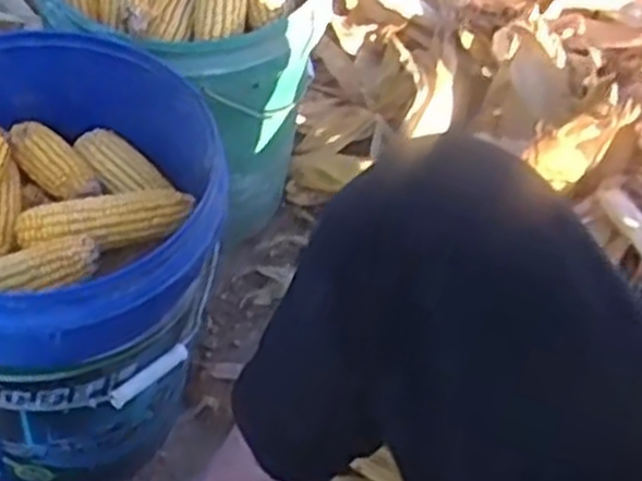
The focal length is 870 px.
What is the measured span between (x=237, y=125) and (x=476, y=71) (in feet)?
1.14

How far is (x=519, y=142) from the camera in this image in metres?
1.16

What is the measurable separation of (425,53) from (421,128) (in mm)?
101

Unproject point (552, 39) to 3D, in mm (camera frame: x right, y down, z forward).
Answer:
(286, -255, 1140)

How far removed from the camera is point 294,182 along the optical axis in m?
1.09

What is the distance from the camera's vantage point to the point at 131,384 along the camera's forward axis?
2.434 feet

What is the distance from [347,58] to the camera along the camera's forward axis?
1188 millimetres

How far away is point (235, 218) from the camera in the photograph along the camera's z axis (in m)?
1.04

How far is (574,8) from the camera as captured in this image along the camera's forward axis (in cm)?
124.3

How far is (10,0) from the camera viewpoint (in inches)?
47.06

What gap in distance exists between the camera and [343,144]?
1.14 m

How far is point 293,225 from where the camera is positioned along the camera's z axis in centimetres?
107.0

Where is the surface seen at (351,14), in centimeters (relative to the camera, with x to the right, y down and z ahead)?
(4.2, -30.6, 118.2)

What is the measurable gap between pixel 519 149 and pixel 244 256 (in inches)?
14.97

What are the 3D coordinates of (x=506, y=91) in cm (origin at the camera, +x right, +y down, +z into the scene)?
(23.2, -19.3, 115.4)

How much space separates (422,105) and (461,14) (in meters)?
0.13
